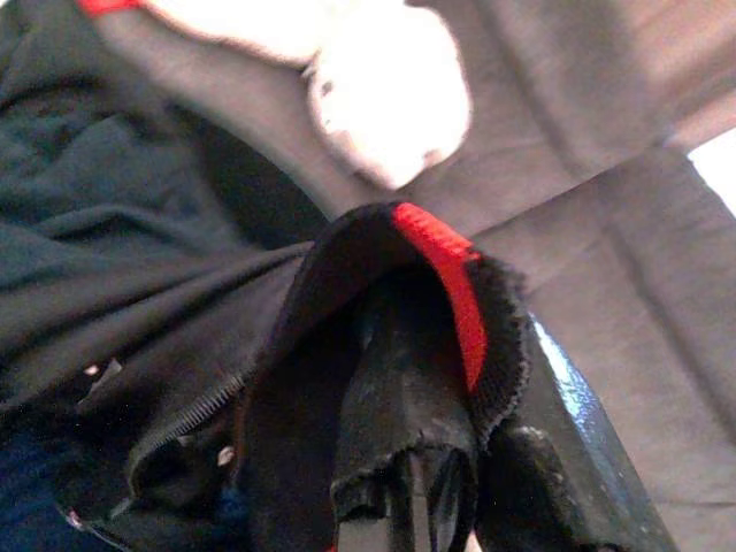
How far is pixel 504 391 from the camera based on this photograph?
0.056 m

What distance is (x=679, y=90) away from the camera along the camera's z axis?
2.814 feet

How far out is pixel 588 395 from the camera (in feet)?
0.229

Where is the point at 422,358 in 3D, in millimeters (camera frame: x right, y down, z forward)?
(8, 12, 65)

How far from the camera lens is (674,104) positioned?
862 millimetres

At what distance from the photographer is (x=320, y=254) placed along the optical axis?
81 mm

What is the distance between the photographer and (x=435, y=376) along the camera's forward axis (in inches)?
2.44

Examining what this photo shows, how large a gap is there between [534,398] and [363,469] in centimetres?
2.2

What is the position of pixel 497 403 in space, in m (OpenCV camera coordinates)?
(0.016, 0.016, 0.056)

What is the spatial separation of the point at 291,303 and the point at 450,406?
1.44 inches

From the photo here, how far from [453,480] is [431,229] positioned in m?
0.033

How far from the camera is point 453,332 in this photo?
2.61 inches

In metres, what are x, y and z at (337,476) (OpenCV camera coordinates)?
(-0.004, 0.026, 0.060)

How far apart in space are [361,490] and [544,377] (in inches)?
1.06

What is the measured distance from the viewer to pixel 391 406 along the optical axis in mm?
59

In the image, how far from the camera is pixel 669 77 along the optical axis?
859mm
